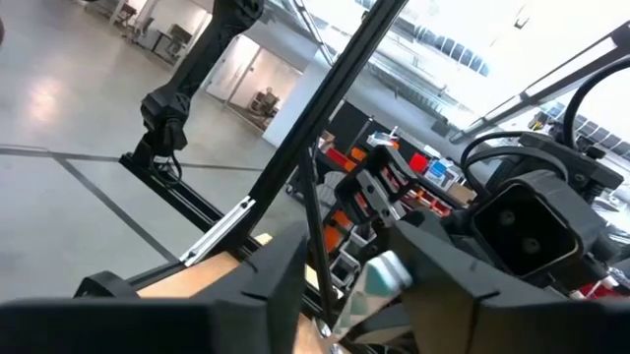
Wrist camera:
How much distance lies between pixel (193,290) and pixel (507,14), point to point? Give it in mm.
It's about 3663mm.
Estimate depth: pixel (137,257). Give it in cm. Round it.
Around 168cm.
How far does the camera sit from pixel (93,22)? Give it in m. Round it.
4.77m from the camera.
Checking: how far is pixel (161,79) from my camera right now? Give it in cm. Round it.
Around 476cm.
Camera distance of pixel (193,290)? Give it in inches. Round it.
It's roughly 17in from the lens.
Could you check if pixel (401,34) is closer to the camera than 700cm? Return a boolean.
true
